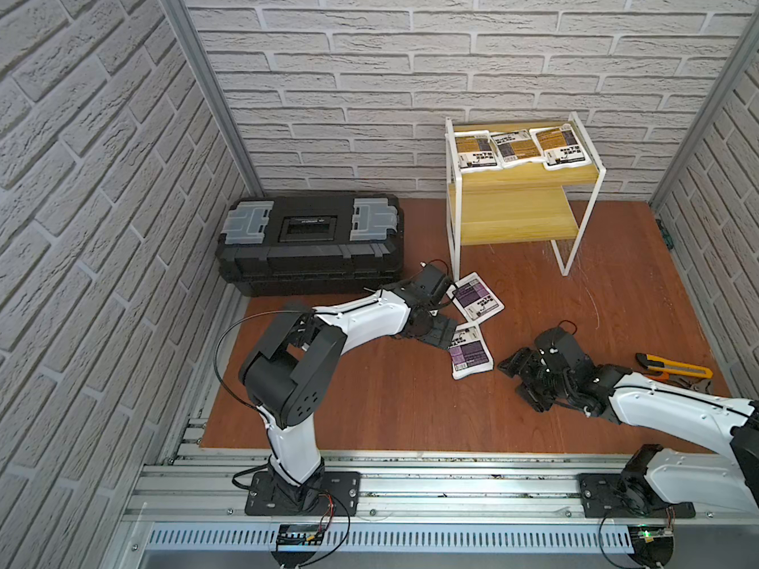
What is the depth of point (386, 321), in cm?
62.9
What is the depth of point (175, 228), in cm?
85.8
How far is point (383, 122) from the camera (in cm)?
106.4
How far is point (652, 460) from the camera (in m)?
0.656
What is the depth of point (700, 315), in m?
1.061
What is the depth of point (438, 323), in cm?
85.9
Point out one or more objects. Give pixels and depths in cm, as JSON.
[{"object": "yellow utility knife", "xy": [648, 361], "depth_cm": 90.7}, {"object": "black plastic toolbox", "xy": [268, 244], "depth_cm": 90.4}]
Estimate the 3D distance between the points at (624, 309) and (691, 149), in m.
0.461
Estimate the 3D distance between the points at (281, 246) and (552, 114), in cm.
73.2
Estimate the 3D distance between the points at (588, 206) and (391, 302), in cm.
47.9
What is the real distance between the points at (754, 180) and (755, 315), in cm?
28.8
